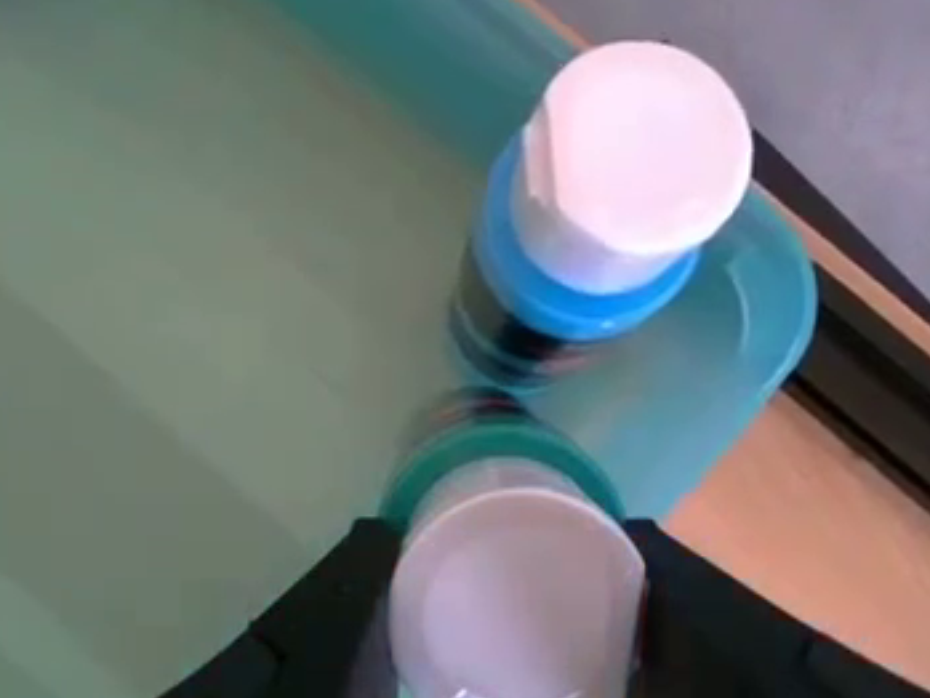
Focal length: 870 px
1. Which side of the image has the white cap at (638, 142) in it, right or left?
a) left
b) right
b) right
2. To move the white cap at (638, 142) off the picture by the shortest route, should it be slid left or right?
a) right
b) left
a) right
